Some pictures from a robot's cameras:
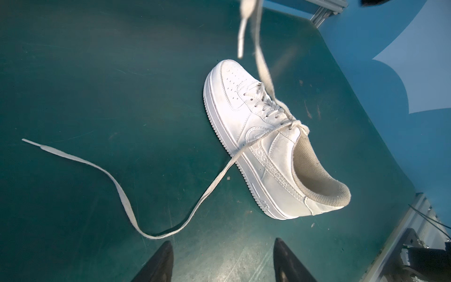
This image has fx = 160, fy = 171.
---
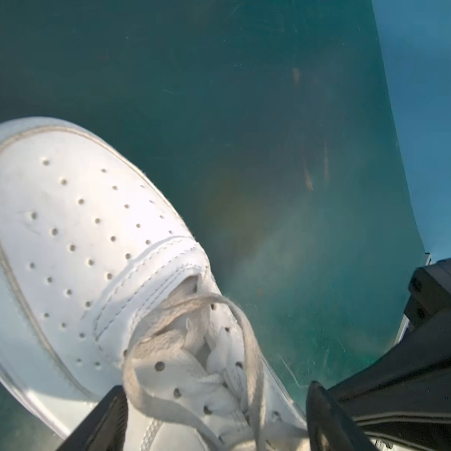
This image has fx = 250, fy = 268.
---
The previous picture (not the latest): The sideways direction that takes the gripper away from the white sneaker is left.
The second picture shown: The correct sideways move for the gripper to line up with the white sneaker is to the left.
